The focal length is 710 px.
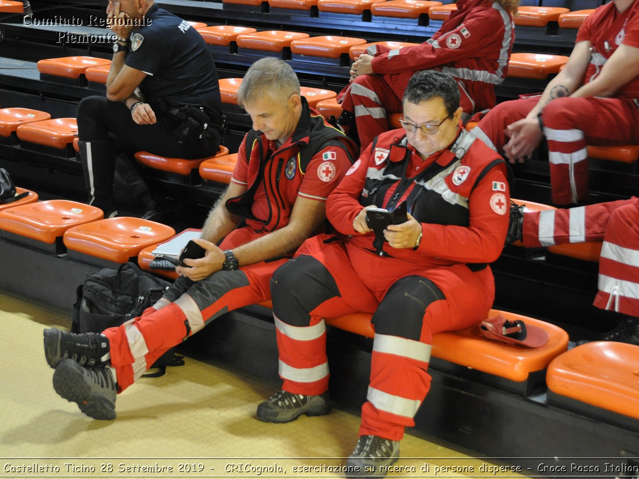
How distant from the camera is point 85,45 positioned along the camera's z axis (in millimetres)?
5271

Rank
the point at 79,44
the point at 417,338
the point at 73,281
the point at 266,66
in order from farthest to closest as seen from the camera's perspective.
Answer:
the point at 79,44 > the point at 73,281 > the point at 266,66 > the point at 417,338

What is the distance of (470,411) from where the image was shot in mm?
2093

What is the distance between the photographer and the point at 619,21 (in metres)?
2.61

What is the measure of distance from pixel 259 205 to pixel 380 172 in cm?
54

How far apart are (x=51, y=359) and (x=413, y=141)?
129 centimetres

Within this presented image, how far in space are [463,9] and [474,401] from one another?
177 centimetres

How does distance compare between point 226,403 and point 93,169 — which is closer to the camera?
point 226,403

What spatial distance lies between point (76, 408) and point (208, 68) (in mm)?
1779

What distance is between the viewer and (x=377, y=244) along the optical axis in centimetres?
212

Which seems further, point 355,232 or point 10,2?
point 10,2

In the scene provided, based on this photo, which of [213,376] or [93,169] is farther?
[93,169]

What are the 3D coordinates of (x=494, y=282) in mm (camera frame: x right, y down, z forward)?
(595, 148, 2410)

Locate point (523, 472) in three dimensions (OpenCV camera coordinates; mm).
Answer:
(586, 671, 2035)

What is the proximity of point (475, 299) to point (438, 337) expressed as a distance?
16 cm

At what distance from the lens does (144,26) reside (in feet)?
10.8

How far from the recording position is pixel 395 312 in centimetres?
197

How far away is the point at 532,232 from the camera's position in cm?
237

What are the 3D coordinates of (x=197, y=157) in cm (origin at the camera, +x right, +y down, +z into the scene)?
(-58, -40, 341)

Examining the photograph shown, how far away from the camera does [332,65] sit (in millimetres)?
4203

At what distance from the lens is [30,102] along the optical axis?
4698mm

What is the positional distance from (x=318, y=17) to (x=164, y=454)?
3732mm

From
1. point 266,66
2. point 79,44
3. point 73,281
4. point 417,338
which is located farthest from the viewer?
point 79,44
